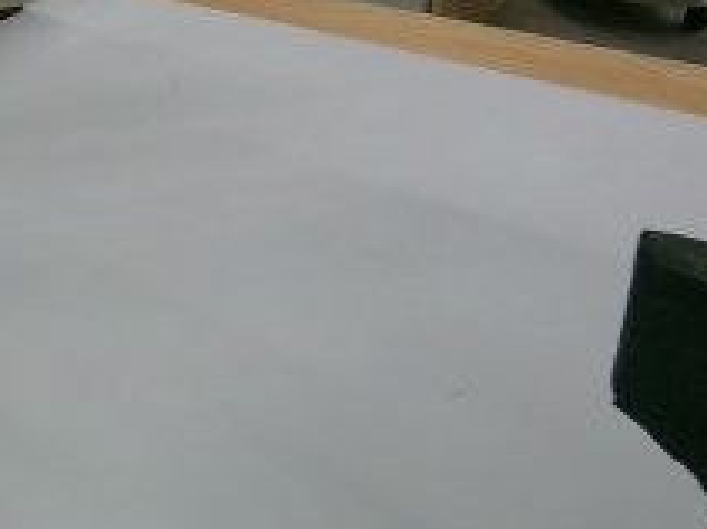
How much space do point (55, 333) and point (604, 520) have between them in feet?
0.652

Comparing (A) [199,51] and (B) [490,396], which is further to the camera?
(A) [199,51]

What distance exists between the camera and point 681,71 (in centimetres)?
46.5

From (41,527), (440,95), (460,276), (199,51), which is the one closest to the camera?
(41,527)

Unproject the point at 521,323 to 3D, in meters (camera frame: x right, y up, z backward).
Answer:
(0.060, -0.021, -0.286)

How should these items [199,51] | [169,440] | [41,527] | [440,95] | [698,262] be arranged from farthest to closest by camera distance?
[199,51] → [440,95] → [169,440] → [41,527] → [698,262]

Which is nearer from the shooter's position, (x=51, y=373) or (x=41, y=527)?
(x=41, y=527)

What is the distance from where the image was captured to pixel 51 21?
49.7 centimetres

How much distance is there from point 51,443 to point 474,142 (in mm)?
243

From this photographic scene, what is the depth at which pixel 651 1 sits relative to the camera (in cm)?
177.0

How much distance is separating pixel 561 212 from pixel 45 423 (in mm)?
230

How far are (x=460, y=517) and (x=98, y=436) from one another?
11.9 centimetres

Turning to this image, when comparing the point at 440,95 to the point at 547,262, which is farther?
the point at 440,95

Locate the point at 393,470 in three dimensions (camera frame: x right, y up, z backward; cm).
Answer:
(1.1, -6.4, -23.9)

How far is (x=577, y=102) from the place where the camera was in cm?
40.1

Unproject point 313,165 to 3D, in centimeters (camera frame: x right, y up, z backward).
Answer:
(-2.1, 4.9, -36.0)

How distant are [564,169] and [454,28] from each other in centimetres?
19.9

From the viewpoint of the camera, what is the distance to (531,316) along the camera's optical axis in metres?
0.289

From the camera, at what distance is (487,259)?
1.023 ft

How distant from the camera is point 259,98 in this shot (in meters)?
0.408

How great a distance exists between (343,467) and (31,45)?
384mm

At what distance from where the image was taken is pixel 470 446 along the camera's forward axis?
0.808 feet

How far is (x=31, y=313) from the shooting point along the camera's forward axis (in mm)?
283
